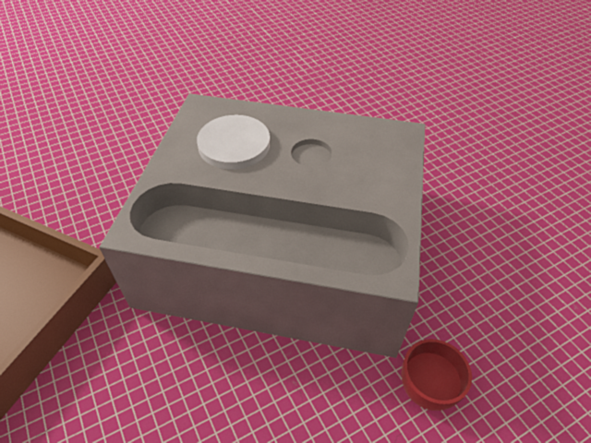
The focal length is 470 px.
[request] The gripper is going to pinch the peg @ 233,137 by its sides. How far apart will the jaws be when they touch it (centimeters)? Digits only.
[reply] 5.4
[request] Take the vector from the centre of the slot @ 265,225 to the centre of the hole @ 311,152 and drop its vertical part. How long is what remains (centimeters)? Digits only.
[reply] 7.8
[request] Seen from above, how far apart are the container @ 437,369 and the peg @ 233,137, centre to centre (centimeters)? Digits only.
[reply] 20.7
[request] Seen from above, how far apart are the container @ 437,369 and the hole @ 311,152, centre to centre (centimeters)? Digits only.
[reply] 16.6
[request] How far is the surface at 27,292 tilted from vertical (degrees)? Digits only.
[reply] 90
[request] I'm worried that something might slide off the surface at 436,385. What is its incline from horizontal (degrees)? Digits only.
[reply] 0
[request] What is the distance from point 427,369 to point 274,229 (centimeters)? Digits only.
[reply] 14.2
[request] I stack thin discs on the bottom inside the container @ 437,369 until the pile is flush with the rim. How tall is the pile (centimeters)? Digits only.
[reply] 1.5
